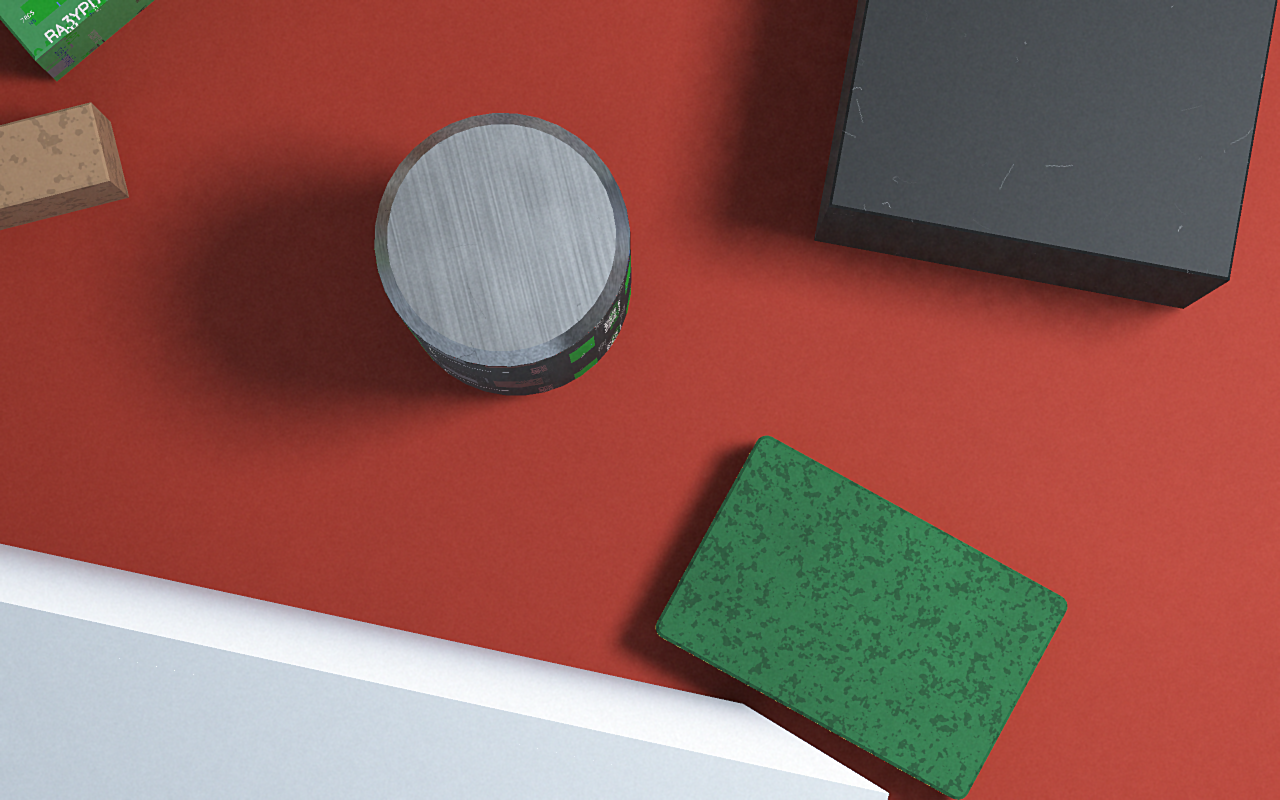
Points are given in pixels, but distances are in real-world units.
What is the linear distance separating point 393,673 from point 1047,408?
539 mm

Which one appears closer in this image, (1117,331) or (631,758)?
(631,758)

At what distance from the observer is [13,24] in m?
0.936

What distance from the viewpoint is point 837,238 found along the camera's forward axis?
3.122 feet

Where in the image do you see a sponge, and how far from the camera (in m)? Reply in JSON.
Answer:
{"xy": [861, 617], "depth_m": 0.933}

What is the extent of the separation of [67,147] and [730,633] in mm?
258

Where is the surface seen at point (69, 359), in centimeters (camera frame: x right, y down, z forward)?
(-18.5, -1.3, 96.4)

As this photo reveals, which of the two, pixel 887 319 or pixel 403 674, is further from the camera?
pixel 887 319

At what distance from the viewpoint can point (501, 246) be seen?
33.70 inches

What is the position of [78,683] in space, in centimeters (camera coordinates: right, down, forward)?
(-7.4, 3.7, 39.3)

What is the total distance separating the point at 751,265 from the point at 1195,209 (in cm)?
15.1

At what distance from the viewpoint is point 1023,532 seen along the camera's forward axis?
95.9cm

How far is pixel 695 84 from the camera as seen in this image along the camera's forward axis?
3.186ft

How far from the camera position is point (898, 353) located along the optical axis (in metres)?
0.964

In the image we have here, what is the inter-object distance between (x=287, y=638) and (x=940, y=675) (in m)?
0.436

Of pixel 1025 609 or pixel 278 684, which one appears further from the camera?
pixel 1025 609

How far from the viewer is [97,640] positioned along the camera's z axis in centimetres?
39.3

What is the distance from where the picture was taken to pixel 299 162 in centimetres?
96.9
